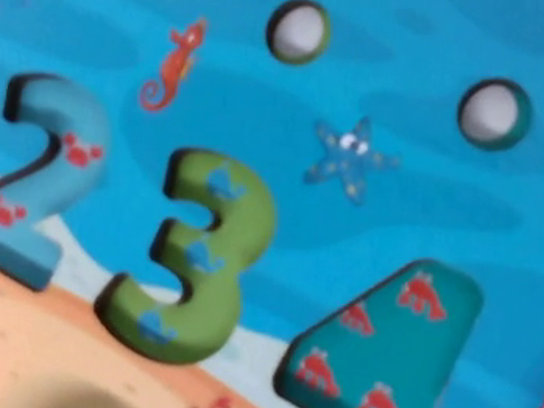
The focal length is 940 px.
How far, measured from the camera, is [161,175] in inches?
6.65

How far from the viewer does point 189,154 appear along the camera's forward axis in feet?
0.549

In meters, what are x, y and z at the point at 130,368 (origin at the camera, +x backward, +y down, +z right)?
(-0.165, 0.028, -0.024)

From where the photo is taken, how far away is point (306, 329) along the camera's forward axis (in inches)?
6.12

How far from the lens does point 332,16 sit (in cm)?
16.1

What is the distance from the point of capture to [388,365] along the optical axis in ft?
0.499

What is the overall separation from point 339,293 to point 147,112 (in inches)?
1.92

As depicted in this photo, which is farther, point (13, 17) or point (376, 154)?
point (13, 17)

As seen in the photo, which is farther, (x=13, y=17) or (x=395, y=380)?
(x=13, y=17)

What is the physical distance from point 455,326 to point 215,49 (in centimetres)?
6.4

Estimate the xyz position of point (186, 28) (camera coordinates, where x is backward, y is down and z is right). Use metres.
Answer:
(-0.170, -0.032, -0.015)

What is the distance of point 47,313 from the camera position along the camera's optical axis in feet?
0.565

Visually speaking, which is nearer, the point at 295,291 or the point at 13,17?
the point at 295,291

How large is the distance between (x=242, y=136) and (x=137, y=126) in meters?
0.021

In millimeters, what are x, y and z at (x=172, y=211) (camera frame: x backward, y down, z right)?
(-167, 1, -18)

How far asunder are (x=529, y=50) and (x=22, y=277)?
10.0cm

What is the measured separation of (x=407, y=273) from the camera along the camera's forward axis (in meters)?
0.154

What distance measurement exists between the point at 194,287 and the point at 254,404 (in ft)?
0.076

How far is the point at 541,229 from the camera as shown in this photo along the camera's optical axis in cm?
14.4

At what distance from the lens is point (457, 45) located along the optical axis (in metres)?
0.152

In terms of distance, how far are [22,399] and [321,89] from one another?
7.7cm
